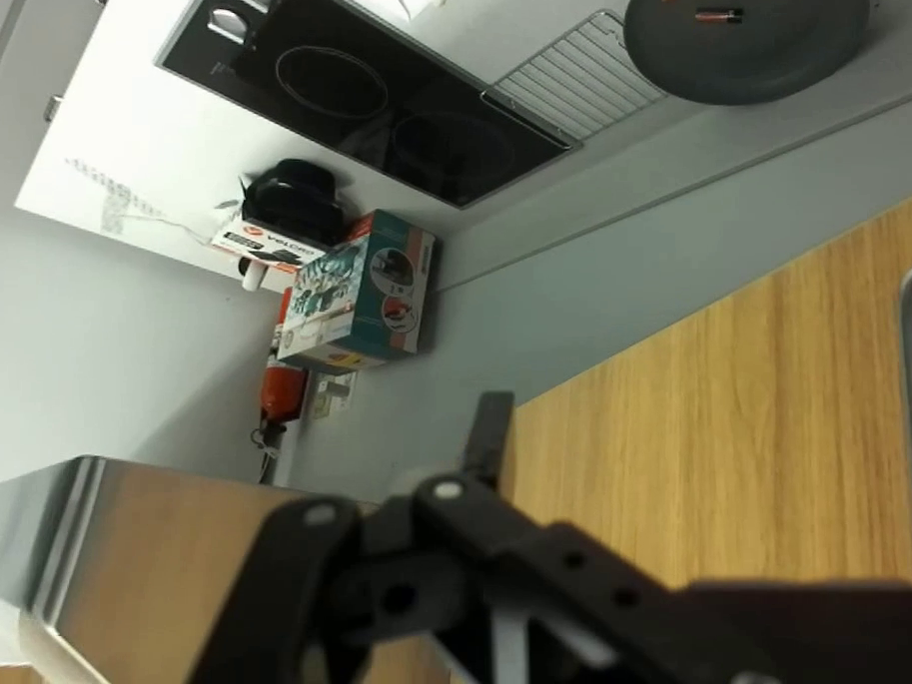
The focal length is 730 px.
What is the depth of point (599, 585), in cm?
8.8
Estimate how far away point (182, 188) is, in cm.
129.6
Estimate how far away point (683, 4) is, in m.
0.781
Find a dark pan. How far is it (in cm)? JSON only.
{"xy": [747, 37], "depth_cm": 82.0}
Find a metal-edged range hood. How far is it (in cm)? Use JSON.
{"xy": [53, 544], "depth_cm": 36.8}
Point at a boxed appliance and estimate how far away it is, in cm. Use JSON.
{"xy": [360, 296], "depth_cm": 124.8}
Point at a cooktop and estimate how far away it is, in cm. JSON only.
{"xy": [364, 85], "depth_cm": 97.1}
